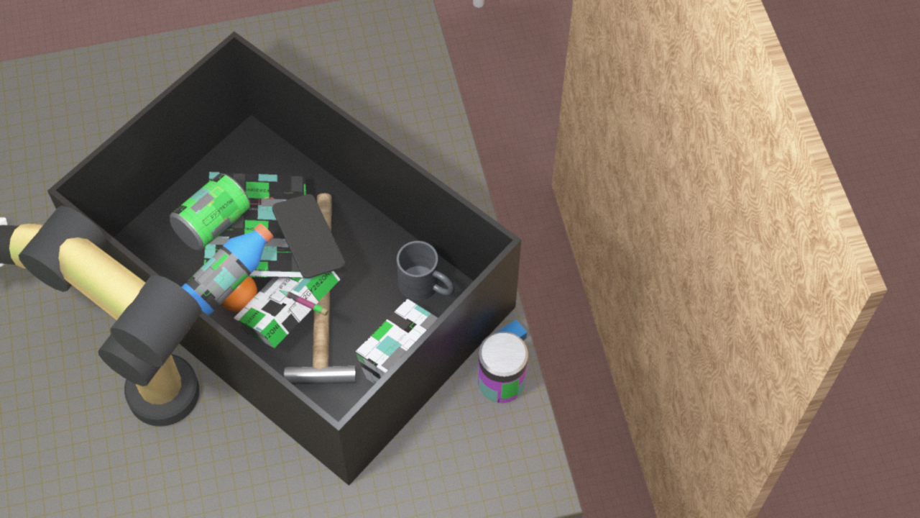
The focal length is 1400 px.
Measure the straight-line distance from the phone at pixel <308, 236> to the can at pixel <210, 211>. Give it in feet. 0.5
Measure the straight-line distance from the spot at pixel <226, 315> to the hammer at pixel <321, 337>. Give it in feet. 0.5
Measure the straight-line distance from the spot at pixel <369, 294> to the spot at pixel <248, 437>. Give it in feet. 1.0
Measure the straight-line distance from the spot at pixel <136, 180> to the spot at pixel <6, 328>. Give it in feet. 1.0
